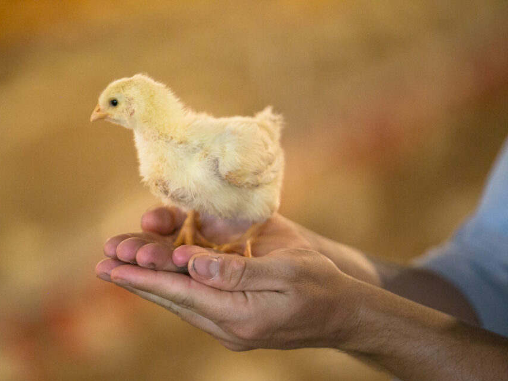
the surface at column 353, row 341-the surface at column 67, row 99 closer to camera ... The surface at column 353, row 341
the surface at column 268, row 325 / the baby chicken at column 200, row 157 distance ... 4.4 in
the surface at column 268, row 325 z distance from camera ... 14.7 in
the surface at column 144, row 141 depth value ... 16.3 in
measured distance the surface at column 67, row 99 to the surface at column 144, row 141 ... 7.7 in
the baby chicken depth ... 15.8 in
